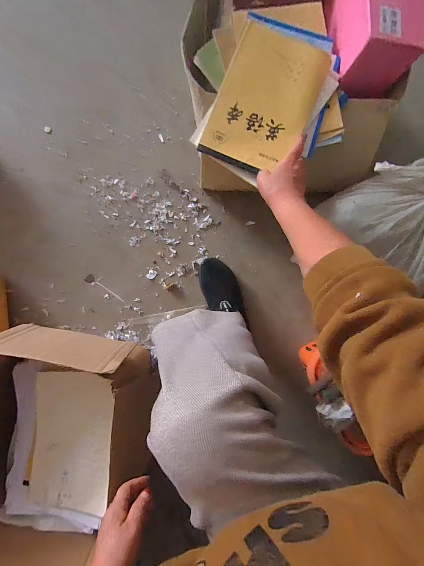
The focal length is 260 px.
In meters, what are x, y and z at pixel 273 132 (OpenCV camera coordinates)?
(0.118, -0.287, 0.503)

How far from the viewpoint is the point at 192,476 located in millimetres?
245

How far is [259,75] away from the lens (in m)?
0.50

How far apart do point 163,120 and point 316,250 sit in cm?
63.4

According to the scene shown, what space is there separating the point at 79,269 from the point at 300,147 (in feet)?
1.96

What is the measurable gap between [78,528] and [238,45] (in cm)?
96.2

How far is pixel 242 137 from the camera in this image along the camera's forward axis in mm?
506

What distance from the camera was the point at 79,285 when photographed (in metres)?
0.70

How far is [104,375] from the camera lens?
434 millimetres

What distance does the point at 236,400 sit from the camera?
0.27 meters

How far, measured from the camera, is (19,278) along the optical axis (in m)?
0.69

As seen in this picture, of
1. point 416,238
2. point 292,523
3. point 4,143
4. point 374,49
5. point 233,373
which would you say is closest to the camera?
point 292,523

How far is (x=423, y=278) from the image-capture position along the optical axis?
1.699 ft

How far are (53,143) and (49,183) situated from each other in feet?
0.37

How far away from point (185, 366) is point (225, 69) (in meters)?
0.54

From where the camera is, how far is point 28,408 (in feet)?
1.80

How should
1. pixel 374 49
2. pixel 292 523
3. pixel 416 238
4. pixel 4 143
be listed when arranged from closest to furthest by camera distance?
pixel 292 523 → pixel 374 49 → pixel 416 238 → pixel 4 143

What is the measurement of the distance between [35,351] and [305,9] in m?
0.82

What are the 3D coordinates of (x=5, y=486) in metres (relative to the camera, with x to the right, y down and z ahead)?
(-0.417, 0.411, 0.536)

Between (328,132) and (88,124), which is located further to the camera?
(88,124)

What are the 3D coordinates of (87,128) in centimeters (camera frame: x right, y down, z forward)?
(-34.4, -42.7, 73.1)

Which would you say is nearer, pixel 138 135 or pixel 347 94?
pixel 347 94

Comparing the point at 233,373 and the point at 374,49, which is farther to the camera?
the point at 374,49
